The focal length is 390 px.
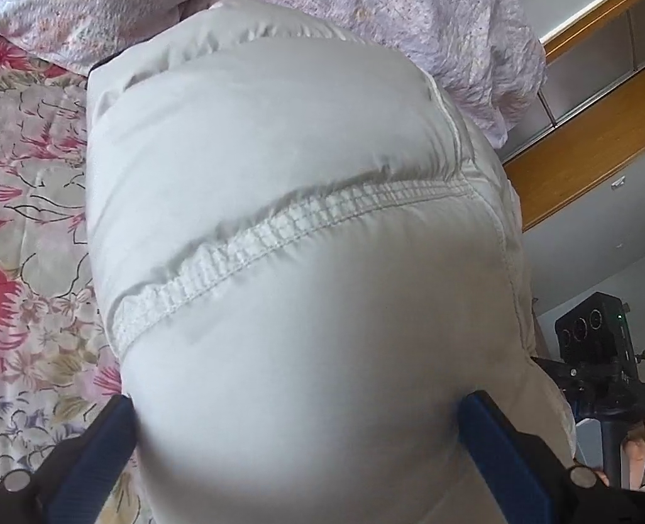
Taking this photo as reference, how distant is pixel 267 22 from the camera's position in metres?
0.128

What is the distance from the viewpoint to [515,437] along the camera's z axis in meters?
0.081

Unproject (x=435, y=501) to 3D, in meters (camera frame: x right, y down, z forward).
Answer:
(0.033, 0.066, 0.090)

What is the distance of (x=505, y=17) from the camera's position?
1.286 ft

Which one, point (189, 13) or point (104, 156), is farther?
point (189, 13)

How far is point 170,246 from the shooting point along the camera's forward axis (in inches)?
3.91

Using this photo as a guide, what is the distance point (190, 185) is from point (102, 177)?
4.0cm

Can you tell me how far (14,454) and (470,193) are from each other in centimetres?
19.5

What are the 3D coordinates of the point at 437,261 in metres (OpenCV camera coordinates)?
(0.035, -0.001, 0.115)

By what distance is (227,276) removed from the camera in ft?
0.318

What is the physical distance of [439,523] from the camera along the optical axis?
8.6 cm

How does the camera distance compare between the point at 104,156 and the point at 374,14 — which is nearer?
the point at 104,156

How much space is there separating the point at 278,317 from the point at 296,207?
0.097 ft

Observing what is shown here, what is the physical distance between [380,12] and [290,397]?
34.8 cm

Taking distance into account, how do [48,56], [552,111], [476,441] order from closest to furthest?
[476,441] < [48,56] < [552,111]

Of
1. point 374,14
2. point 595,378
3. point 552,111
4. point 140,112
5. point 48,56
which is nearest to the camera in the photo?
point 140,112

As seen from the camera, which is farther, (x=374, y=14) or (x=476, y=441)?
(x=374, y=14)

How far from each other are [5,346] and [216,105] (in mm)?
120

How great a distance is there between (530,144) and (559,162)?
0.155m

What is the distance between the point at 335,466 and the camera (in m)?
0.086

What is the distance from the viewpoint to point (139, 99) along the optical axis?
0.373 ft

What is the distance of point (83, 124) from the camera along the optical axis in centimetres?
18.5

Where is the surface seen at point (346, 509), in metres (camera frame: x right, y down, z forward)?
(0.007, 0.062, 0.083)
